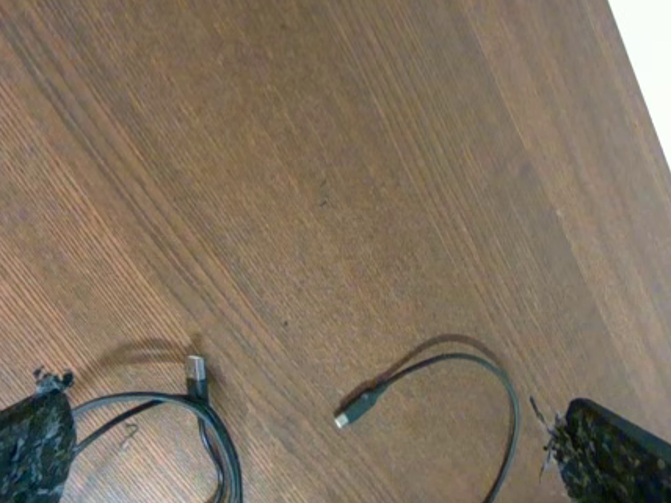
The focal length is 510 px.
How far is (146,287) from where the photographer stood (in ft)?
0.917

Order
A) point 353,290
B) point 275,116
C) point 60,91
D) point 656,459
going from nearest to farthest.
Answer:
point 656,459 → point 60,91 → point 275,116 → point 353,290

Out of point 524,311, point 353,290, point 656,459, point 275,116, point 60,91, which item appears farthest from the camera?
point 524,311

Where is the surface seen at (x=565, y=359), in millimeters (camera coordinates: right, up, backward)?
(192, -91, -429)

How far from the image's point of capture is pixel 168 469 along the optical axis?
0.290 m

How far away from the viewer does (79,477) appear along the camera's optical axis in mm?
270

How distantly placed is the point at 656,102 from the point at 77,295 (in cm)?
48.4

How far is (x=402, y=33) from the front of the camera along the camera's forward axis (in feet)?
1.123

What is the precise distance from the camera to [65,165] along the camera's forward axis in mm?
259

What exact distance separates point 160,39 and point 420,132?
0.581 feet

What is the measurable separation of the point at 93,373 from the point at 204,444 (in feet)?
0.251

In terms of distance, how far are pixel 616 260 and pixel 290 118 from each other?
0.321m

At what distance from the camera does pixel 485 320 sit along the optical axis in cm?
38.8

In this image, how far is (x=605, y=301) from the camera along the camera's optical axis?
447 mm

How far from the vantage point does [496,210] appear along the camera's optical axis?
15.22 inches

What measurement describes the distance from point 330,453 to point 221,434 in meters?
0.076

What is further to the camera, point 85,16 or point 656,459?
point 85,16

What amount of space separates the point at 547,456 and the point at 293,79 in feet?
1.184

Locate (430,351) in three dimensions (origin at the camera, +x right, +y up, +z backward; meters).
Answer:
(0.068, -0.072, -0.367)

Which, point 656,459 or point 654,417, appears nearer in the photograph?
point 656,459

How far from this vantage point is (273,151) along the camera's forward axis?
30.8 cm

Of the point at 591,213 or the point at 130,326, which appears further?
the point at 591,213

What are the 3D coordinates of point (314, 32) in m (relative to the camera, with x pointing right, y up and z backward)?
(-0.013, 0.137, -0.315)
